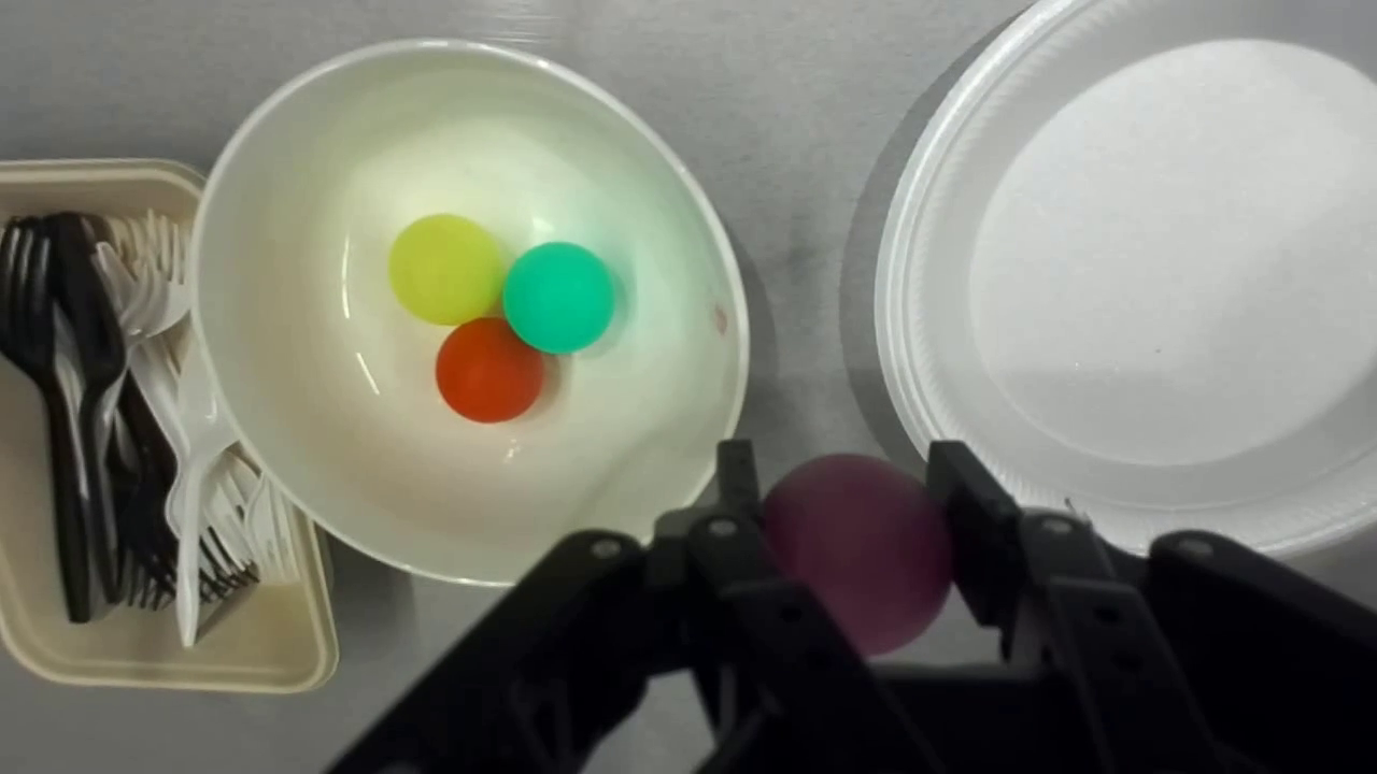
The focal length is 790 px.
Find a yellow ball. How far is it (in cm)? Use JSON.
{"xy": [443, 270], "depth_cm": 27.7}
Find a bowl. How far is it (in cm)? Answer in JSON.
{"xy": [344, 441], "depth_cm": 28.8}
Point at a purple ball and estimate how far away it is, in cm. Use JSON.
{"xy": [856, 560], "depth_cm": 14.7}
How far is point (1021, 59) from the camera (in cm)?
25.8
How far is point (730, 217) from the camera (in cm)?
29.8
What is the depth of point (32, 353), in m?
0.318
